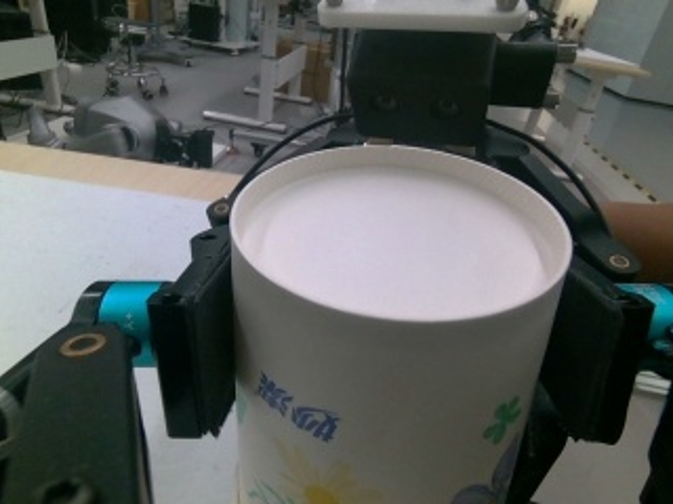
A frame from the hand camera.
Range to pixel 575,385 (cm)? 8.3 cm.
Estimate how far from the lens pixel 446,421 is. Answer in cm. 7.2 cm.
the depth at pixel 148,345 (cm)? 7.8 cm.
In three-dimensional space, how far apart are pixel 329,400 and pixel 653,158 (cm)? 388.7 cm.
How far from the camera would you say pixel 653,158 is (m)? 3.184 m.
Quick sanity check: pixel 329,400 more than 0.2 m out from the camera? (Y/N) N.
